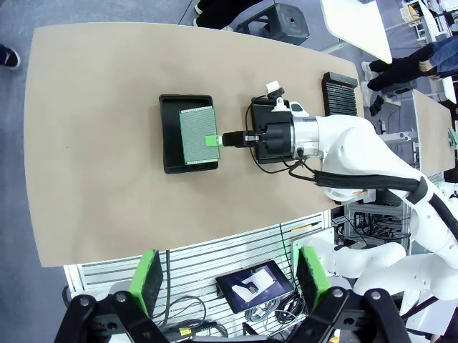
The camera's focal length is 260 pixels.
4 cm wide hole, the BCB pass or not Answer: no
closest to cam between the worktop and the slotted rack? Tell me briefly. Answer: The worktop sits closer.
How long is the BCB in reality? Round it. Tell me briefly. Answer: around 12 cm
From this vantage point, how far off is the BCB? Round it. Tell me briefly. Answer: The BCB sits about 55 cm away.
